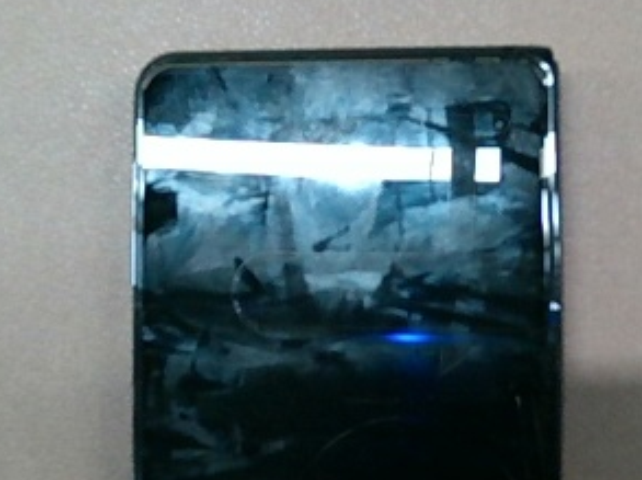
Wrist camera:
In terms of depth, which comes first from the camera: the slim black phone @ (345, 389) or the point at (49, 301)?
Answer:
The slim black phone @ (345, 389) is closest.
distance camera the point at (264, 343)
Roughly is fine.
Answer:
That's 0.14 m.
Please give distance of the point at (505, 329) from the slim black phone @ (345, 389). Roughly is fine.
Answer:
The distance is about 0.03 m.
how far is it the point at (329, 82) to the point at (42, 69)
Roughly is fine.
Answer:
Close to 0.06 m.
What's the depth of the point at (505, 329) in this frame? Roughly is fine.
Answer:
Somewhere near 0.14 m.
